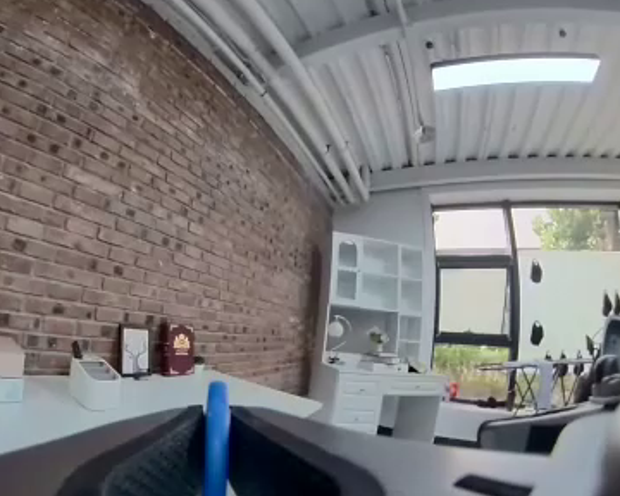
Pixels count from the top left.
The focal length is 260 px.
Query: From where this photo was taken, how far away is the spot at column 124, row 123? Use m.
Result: 0.854 metres
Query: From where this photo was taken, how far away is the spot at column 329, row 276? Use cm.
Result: 250.2 centimetres
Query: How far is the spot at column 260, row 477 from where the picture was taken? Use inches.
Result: 2.6 inches
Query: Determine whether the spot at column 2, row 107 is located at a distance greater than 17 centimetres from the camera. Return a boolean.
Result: True
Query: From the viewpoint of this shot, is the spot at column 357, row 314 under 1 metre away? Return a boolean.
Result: False
